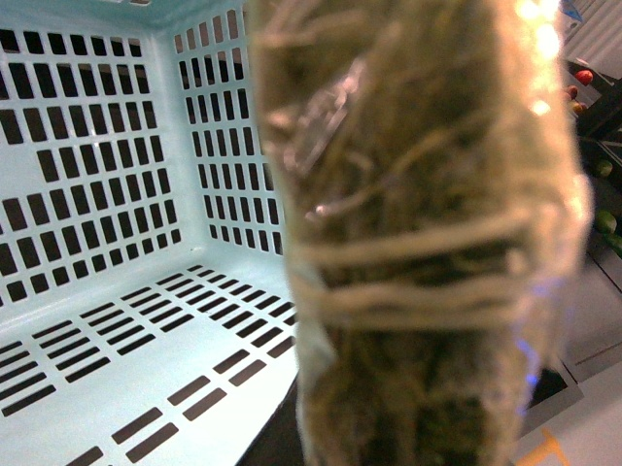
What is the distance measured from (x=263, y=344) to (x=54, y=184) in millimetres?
182

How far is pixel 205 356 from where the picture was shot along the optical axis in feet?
0.773

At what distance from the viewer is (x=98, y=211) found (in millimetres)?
288

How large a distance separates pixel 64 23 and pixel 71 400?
0.233 meters

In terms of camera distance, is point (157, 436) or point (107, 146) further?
point (107, 146)

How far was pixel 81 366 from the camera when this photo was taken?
9.10 inches

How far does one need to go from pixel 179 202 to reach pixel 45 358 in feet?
0.500

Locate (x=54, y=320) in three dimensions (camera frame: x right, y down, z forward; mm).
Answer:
(-189, 69, 270)

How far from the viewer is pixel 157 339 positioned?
0.252 m

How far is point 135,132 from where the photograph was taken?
300mm

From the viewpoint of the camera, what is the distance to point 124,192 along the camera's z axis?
30.1 cm

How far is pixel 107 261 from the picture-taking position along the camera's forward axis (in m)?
0.299

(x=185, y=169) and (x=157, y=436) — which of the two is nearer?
(x=157, y=436)

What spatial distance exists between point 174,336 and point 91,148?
0.149 meters

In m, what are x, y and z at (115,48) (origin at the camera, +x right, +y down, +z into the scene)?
(-0.151, -0.130, 0.284)

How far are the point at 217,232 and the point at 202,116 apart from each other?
98mm

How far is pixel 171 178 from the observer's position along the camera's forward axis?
1.075 feet

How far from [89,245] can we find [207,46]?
17.3 centimetres

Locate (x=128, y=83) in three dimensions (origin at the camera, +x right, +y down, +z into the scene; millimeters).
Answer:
(-144, -107, 292)

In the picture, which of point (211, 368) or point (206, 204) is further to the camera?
point (206, 204)

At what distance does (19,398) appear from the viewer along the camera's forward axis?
0.212 meters
